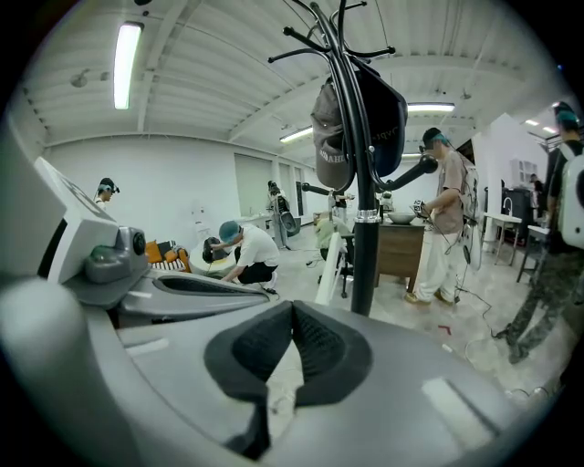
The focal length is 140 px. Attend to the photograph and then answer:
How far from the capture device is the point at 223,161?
2.968 metres

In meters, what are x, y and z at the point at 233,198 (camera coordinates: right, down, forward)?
(-1.496, -0.872, 3.230)

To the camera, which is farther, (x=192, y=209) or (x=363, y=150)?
(x=192, y=209)

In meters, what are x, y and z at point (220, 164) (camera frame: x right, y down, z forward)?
(-1.765, -1.669, 2.923)

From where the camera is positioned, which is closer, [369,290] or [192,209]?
[369,290]

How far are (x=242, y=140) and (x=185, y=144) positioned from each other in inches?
55.53

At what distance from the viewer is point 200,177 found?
2.583 m

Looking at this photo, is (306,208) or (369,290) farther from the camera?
(306,208)

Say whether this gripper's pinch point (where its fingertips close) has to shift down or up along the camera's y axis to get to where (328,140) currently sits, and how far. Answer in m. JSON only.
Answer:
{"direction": "up", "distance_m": 0.267}

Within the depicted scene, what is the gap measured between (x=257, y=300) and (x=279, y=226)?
10.843 feet

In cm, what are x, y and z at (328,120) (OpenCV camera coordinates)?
(8.4, -27.2, 27.4)

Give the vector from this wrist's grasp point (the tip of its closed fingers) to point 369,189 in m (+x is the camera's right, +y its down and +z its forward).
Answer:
(0.151, -0.136, 0.129)

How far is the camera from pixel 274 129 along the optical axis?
2890mm

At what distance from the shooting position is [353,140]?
228 mm

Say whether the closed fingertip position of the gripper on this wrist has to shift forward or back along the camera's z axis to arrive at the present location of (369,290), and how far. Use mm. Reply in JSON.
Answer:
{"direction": "forward", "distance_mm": 166}

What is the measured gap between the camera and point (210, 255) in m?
2.238

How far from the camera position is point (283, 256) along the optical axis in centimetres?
283.8

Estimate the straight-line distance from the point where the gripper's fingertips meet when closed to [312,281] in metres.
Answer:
1.839

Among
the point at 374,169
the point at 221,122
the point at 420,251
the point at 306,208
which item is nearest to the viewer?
the point at 374,169

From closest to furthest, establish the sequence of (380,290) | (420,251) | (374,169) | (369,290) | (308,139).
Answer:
(374,169), (369,290), (420,251), (380,290), (308,139)

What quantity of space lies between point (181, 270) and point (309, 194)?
4.871 metres

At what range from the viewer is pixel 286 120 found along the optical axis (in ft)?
8.492

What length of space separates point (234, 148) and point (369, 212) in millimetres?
4040

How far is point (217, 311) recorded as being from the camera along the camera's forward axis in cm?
7.1

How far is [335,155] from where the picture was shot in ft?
0.939

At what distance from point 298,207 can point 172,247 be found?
4.180 metres

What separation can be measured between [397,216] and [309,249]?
2051 mm
